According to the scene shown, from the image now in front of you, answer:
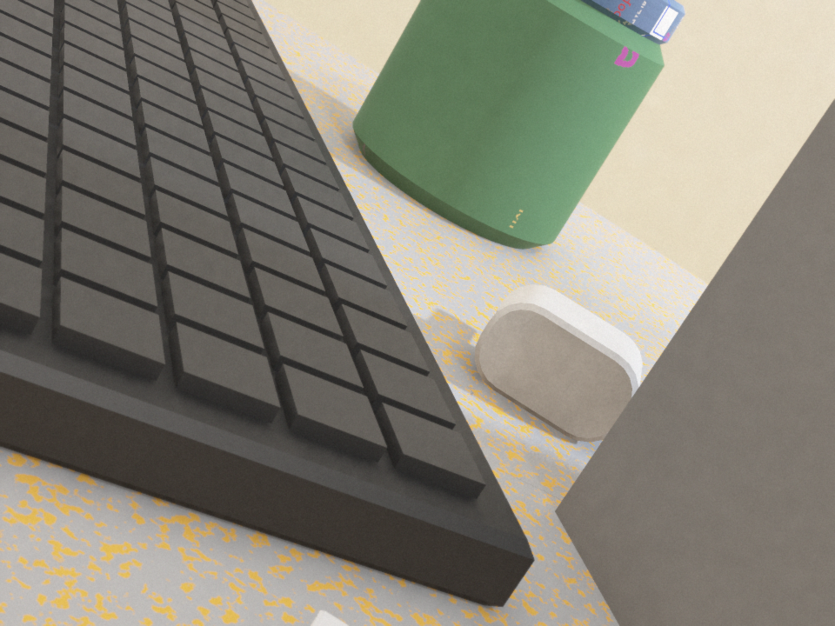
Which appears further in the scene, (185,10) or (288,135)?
(185,10)

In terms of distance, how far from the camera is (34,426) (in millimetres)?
177

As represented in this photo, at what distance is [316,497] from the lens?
7.61 inches

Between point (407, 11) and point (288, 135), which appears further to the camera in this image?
point (407, 11)

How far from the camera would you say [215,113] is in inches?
12.99

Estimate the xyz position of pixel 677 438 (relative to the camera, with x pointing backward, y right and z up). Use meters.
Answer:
(-0.239, 0.048, -0.023)

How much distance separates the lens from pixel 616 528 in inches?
9.63

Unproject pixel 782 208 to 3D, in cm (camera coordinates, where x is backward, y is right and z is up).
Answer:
(-23.7, 6.7, 1.9)

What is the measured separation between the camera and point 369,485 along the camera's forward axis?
0.645ft

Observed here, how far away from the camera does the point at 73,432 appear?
17.9 cm

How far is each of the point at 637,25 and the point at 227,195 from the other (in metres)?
0.19

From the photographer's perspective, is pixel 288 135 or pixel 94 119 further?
pixel 288 135

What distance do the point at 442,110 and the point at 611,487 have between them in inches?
7.94

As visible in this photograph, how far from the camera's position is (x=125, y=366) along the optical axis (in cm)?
18.7

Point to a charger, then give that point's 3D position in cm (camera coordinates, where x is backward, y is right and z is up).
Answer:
[558, 362], at (-30.3, 3.3, -1.1)

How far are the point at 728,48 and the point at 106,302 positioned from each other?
338.7cm

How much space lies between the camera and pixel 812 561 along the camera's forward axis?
20.0 centimetres

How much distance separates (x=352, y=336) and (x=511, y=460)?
5.4cm
